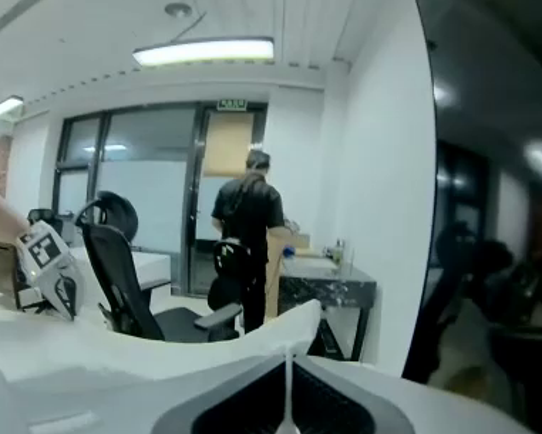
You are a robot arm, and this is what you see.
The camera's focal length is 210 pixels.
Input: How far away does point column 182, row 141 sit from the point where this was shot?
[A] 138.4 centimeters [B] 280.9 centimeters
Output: [B]
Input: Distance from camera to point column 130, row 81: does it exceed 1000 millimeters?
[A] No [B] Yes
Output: [B]
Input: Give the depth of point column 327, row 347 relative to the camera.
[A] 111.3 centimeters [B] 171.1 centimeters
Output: [A]
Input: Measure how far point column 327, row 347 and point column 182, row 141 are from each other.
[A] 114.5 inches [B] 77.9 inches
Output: [A]
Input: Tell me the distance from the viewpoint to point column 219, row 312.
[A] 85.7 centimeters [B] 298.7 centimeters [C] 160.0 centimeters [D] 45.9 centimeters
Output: [A]
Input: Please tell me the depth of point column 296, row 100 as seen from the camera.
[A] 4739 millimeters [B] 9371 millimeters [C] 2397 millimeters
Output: [C]
